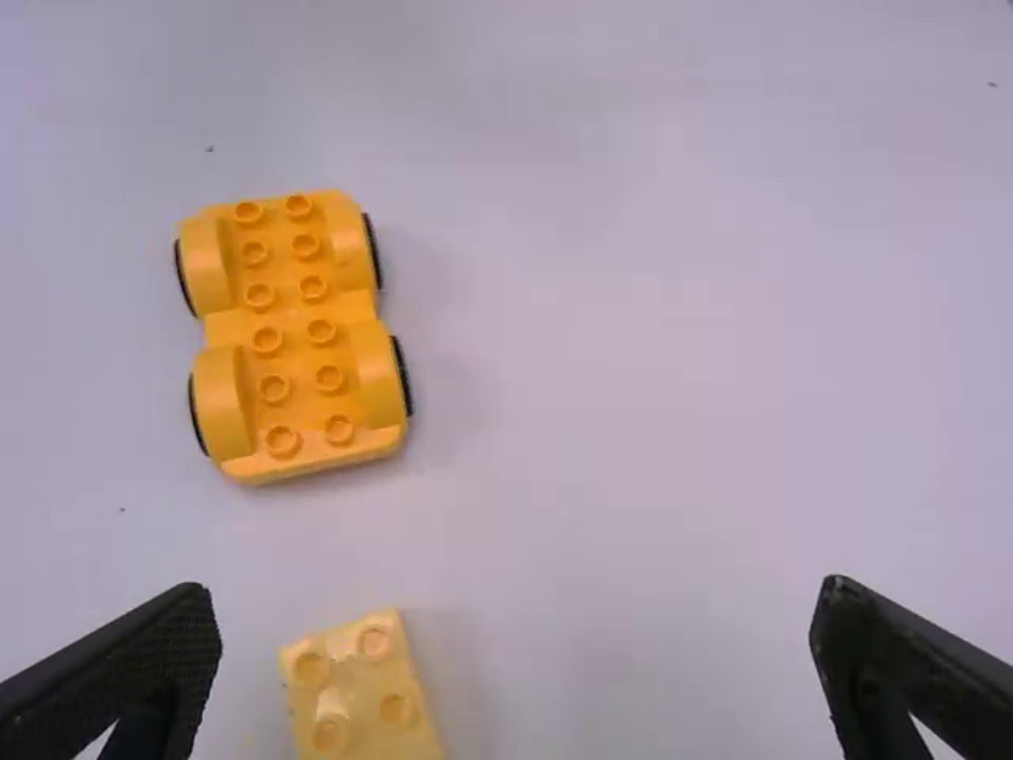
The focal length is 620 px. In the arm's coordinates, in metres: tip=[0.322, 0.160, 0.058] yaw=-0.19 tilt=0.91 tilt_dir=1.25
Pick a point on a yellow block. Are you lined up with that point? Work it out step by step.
Yellow block: pixel (356, 703)
Where the gripper would land, going straight down: (462, 646)
Error right in the picture ≈ -0.028 m
Error up in the picture ≈ -0.015 m
Picture right, in the arm's axes = (cos(yaw), sin(yaw)) = (cos(-0.19), sin(-0.19)) = (0.982, -0.189)
Picture up, in the arm's axes = (-sin(yaw), cos(yaw)) = (0.189, 0.982)
Move = error right · picture right + error up · picture up = -0.028 · (0.982, -0.189) + (-0.015) · (0.189, 0.982) = (-0.030, -0.009) m
New position = tip + move = (0.322, 0.160) + (-0.030, -0.009) = (0.292, 0.151) m
Distance to move = √((-0.030)² + (-0.009)²) = 0.031 m
Lined up (within 0.02 m)? 0.031 ≥ 0.02, so no
